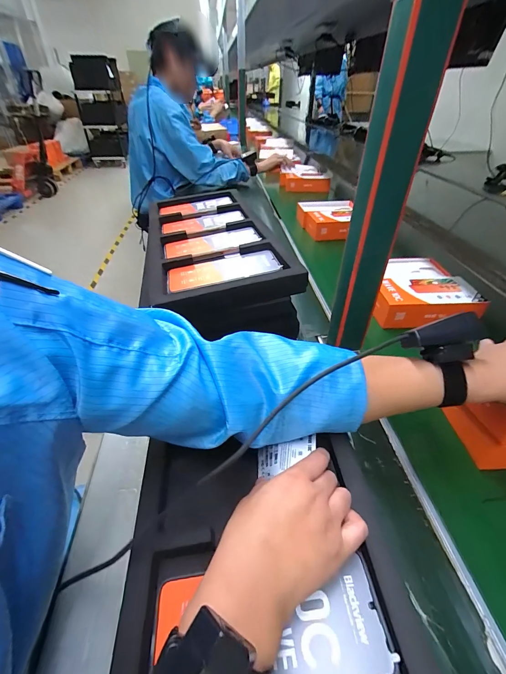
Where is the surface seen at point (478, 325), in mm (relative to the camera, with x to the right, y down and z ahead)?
(222, -11, 306)

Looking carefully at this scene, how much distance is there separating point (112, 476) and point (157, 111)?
1.71 metres

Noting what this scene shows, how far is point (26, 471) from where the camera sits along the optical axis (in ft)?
0.64

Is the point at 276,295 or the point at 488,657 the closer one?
the point at 488,657

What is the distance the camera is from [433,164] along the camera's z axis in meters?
1.94

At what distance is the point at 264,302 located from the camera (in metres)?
0.45

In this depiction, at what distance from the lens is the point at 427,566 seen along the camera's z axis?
0.30 metres

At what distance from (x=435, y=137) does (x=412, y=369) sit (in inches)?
84.72

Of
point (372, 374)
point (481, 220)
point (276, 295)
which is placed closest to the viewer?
point (372, 374)

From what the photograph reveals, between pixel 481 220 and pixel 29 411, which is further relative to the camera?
pixel 481 220

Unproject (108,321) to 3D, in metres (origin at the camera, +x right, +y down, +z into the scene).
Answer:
(-0.108, -0.011, 0.232)

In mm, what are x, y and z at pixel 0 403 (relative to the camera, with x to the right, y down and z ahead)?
(-136, 36, 167)

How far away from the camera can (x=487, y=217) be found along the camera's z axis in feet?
4.11

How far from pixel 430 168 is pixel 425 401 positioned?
2.23m

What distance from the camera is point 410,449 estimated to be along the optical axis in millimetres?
510

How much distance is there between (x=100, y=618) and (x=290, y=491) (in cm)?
22.3

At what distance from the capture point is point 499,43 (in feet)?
3.96

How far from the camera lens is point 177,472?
0.35 metres

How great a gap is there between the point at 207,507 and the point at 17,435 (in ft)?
0.65

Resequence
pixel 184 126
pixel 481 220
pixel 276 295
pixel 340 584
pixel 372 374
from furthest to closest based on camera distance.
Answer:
pixel 184 126, pixel 481 220, pixel 276 295, pixel 372 374, pixel 340 584

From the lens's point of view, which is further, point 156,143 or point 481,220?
point 156,143

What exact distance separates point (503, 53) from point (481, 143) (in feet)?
1.93

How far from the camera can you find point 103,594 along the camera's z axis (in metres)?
0.30
